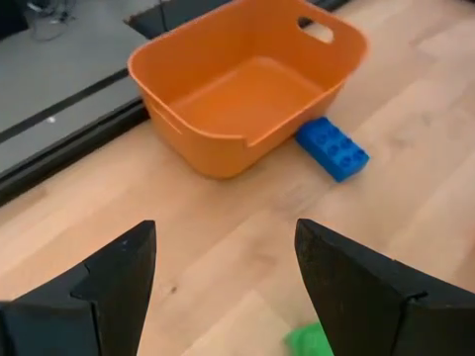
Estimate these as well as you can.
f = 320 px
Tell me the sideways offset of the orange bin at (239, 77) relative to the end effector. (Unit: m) 0.042 m to the right
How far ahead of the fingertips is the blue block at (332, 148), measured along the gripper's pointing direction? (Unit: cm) 19.6 cm
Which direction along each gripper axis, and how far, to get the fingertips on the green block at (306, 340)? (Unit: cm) 6.1 cm to the right; 11.1 cm down; 6.1 cm forward
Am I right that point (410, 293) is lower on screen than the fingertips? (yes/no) Yes
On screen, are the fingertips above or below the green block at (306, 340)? Above
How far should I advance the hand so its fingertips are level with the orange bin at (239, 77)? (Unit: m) 0.310 m
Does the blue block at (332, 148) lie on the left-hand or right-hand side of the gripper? Right
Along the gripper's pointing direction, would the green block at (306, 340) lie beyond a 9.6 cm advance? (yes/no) No
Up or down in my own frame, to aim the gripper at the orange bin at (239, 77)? Up
